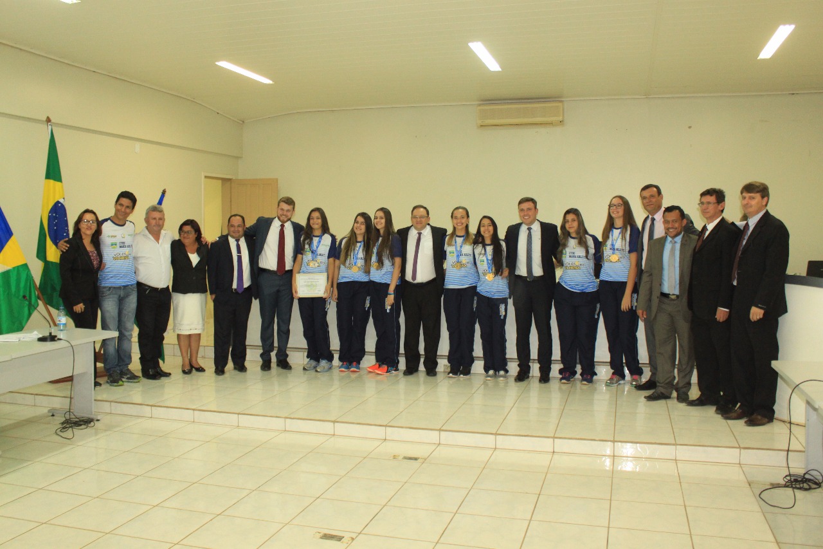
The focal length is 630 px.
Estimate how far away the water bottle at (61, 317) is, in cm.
482.8
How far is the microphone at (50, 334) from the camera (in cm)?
448.8
